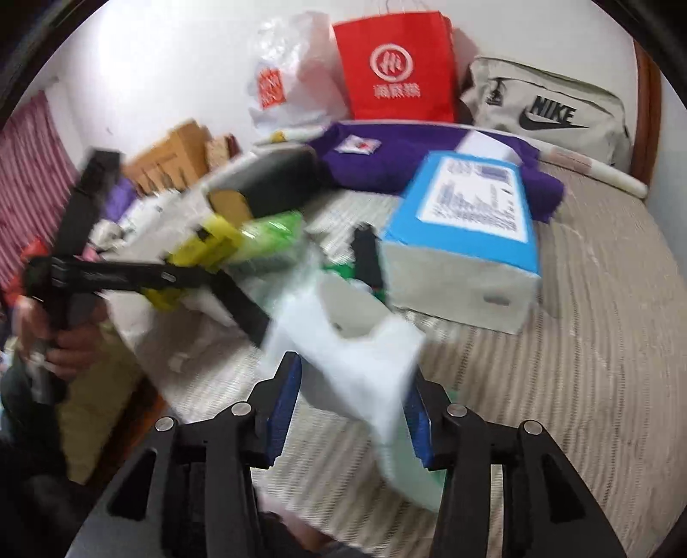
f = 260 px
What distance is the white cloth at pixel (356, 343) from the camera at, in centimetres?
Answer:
about 11.0 cm
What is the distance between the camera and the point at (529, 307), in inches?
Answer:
about 4.9 in
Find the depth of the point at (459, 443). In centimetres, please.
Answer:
about 6.0 cm
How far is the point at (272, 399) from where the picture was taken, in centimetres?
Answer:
about 8.1 cm
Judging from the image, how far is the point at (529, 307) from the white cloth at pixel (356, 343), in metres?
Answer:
about 0.100 m
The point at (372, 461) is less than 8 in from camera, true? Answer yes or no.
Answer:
yes
